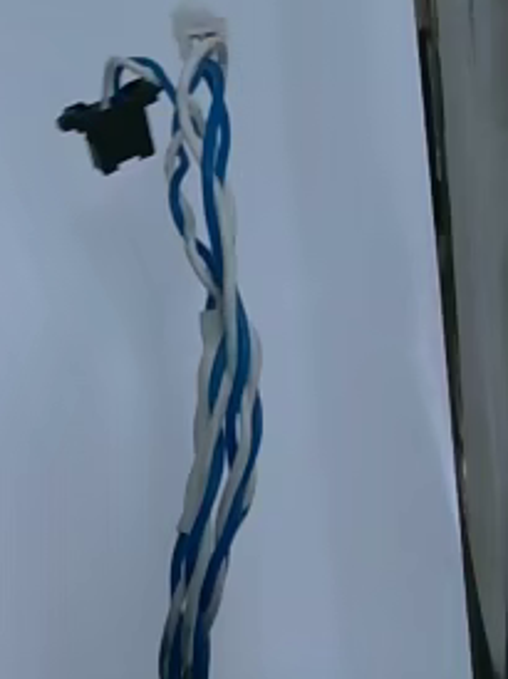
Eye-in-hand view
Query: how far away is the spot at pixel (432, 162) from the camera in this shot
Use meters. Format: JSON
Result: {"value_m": 0.18}
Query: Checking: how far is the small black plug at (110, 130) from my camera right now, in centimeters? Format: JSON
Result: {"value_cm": 18}
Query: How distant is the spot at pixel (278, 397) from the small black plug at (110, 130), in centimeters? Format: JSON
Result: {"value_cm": 6}
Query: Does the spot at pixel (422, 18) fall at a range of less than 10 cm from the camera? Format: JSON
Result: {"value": false}
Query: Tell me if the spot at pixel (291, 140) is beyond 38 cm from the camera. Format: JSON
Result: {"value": false}
